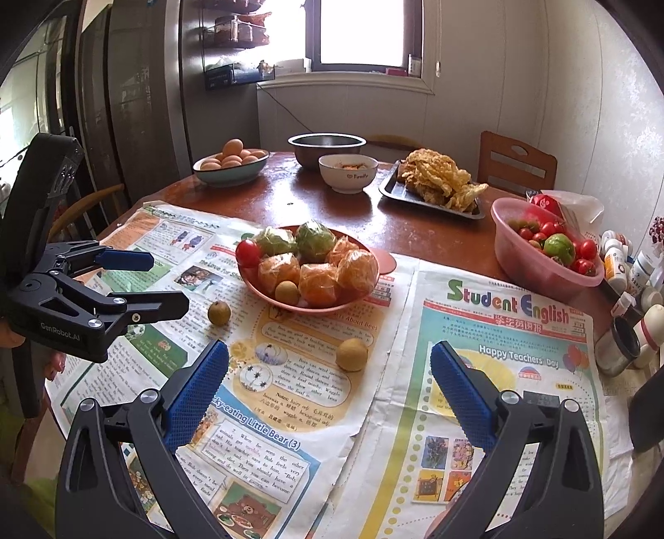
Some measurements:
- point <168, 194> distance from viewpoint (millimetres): 507
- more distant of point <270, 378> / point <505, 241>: point <505, 241>
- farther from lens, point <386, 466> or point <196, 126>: point <196, 126>
